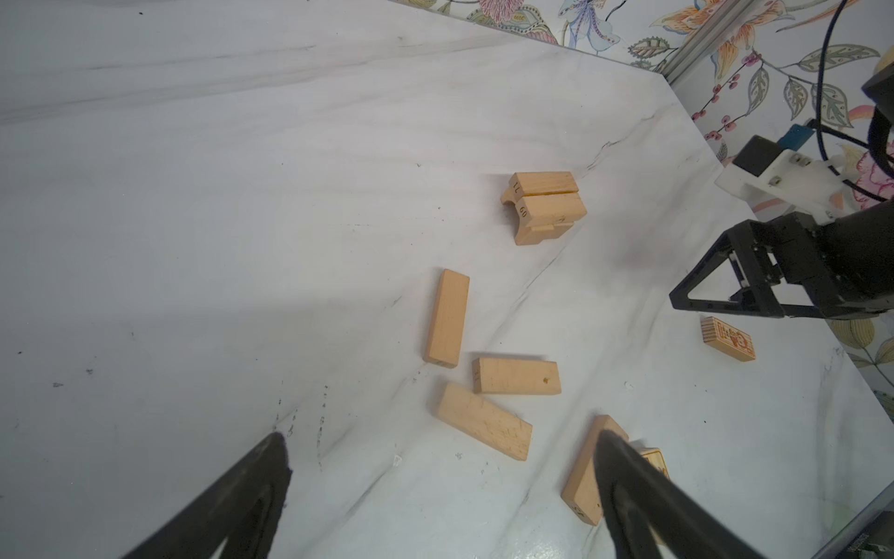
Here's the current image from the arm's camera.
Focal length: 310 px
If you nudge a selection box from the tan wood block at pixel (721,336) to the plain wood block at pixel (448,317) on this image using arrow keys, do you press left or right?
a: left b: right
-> a
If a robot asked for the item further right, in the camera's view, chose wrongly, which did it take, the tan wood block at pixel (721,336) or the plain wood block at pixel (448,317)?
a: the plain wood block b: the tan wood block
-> a
